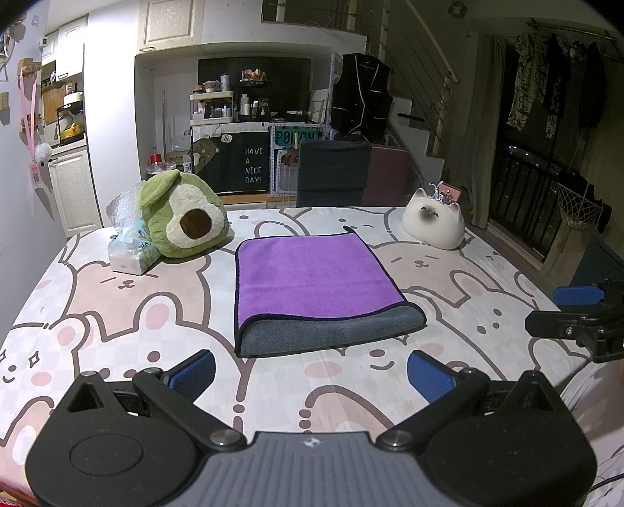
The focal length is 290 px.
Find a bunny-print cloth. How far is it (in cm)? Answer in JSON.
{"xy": [116, 312], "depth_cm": 42.0}
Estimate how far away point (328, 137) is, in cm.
201.4
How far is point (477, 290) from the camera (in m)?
0.55
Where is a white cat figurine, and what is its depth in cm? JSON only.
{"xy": [433, 222], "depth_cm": 66.0}
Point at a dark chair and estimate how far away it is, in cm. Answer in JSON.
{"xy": [331, 172], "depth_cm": 136.9}
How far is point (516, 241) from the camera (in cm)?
241.7
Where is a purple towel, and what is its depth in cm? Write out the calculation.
Pixel: (316, 281)
Opposite edges: (234, 301), (395, 283)
Size in pixels = √((395 − 234)² + (301 − 283)²) = 162 px
Real size ≈ 29.6 cm
Depth = focal length × real size / size in pixels = 290 × 29.6 / 162 = 53.0 cm
